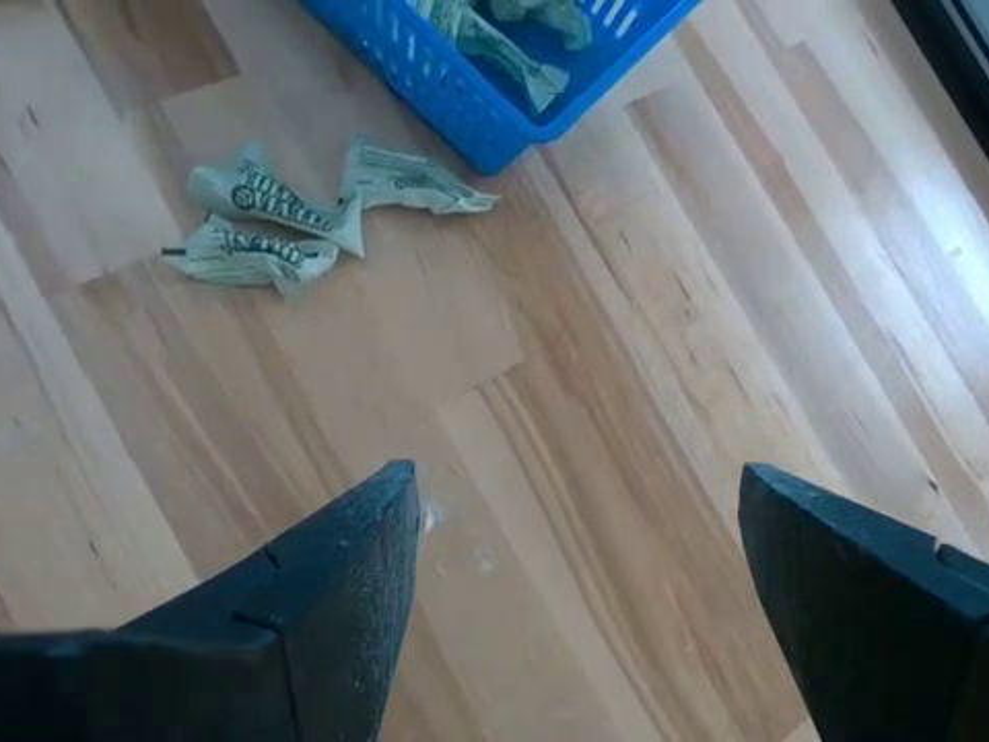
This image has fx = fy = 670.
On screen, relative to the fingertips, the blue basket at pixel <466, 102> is higher.
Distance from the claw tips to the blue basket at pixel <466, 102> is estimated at 16.1 centimeters.
